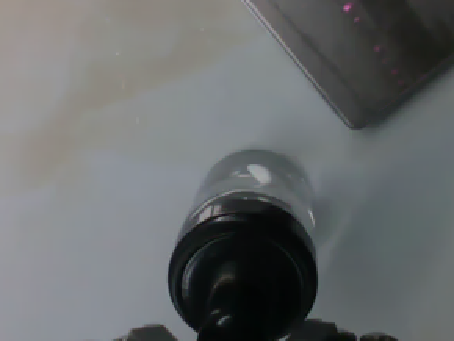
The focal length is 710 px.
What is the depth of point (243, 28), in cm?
39.0
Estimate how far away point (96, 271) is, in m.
0.425
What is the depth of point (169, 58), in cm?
39.6
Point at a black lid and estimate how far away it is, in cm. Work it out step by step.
Location: (243, 268)
Edge pixels: (178, 313), (310, 244)
Size in the image = sqrt((310 - 178)**2 + (313 - 244)**2) = 149 px
Physical size ~ 5.2 cm
Depth = focal length * physical size / size in the image = 710 * 5.2 / 149 = 24.8 cm
